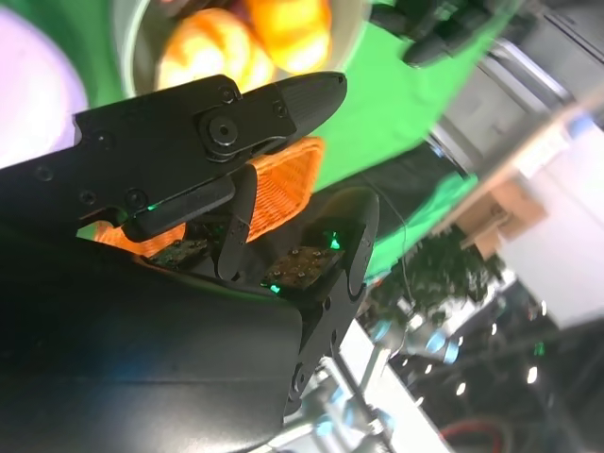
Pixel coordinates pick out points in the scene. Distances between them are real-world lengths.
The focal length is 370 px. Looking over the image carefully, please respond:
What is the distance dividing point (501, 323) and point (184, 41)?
648.3 cm

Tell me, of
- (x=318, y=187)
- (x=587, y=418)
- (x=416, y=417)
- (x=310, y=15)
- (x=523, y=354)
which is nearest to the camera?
(x=310, y=15)

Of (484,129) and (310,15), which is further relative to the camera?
(484,129)

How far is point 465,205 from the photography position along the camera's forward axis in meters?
2.462

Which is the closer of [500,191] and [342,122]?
[342,122]

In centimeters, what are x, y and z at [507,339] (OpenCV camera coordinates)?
(310.4, 176.2, 563.1)

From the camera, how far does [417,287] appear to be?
5.061m

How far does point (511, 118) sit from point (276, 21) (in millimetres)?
2263

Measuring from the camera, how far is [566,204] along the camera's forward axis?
2.367 meters

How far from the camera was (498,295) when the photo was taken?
572.4 centimetres

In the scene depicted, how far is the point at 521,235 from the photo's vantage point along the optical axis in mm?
2696

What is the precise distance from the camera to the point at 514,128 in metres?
2.122

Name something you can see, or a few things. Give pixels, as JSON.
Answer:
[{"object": "bowl", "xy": [133, 39]}]

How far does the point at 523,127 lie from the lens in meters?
2.085

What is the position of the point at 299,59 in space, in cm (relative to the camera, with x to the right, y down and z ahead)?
(-0.5, -12.6, 27.8)

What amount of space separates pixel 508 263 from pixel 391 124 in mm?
2628

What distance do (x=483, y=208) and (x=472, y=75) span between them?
2.797 ft

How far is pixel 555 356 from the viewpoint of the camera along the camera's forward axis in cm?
537.1
